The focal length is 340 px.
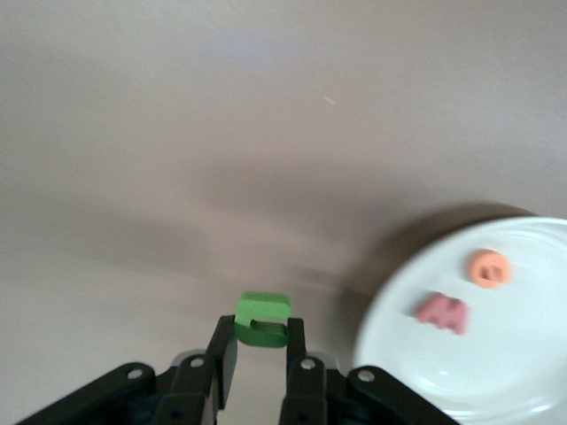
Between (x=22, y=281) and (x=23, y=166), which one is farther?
(x=22, y=281)

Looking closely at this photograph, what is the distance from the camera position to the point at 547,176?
0.715 feet

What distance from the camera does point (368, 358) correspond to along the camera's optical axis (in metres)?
0.241

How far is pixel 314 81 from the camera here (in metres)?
0.197

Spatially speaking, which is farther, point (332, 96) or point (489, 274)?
point (489, 274)

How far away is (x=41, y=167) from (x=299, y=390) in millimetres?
204

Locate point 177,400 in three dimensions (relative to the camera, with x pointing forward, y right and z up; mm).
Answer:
(90, -29, -50)

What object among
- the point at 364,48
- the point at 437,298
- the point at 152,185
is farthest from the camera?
the point at 437,298

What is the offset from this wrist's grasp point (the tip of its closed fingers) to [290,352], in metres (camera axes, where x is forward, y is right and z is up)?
(-0.037, 0.012, 0.008)

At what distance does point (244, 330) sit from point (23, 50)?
0.632 feet

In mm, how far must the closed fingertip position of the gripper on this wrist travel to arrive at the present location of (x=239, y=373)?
119

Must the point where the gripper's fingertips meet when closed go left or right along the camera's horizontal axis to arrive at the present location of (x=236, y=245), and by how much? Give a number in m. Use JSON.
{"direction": "left", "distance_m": 0.021}

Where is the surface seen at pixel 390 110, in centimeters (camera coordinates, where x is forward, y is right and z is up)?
(20.3, 6.2, 6.1)

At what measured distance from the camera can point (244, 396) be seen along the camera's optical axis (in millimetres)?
269

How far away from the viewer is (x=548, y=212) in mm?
226

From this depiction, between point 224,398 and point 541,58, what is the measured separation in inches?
9.57

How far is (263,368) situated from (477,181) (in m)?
0.202

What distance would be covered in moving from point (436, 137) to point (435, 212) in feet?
0.158

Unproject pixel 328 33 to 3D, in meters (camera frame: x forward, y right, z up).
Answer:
(0.189, 0.024, 0.100)

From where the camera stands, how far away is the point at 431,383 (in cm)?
26.4

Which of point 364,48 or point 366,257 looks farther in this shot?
point 366,257

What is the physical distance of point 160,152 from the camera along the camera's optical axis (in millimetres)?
207

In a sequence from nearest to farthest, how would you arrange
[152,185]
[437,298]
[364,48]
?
1. [364,48]
2. [152,185]
3. [437,298]

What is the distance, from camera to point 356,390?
4.10 inches

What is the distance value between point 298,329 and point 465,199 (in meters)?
0.147

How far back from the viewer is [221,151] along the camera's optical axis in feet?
0.682

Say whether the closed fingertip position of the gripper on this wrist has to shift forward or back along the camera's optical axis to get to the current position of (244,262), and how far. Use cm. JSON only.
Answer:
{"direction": "forward", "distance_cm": 6.8}
